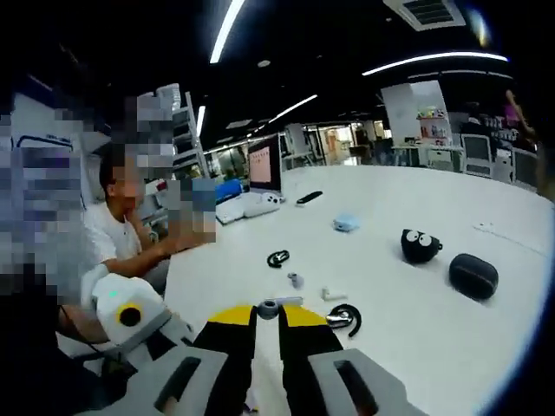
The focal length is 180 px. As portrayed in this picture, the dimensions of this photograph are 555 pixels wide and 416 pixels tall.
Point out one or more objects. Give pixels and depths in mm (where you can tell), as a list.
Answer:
- monitor (264,163): 768 mm
- white earbud (328,295): 214 mm
- black ear-hook earbud (345,318): 168 mm
- small grey earbud (268,307): 115 mm
- black oval case (473,276)
- blue case (346,224): 360 mm

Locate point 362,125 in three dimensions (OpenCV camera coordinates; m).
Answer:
(2.868, -2.958, 4.638)

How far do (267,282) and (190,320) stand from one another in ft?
0.450

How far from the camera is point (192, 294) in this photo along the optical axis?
0.289 metres

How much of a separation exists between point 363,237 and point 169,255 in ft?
1.689

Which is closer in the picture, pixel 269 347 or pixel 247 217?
pixel 269 347

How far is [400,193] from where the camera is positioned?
0.471 m

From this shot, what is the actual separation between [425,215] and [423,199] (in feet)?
0.380

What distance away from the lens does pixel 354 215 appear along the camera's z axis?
0.425 meters

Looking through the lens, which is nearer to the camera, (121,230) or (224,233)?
(224,233)

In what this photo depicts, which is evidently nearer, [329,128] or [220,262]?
[220,262]

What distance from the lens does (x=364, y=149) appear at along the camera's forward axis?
4.696 m

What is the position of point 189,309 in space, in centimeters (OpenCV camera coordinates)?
(-13.1, 14.5, 24.9)

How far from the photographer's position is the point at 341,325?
0.163 metres

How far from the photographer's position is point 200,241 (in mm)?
500

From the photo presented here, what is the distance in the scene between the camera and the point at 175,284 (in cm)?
32.9

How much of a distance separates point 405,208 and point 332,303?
0.344 metres

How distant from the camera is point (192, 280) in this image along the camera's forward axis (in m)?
0.333
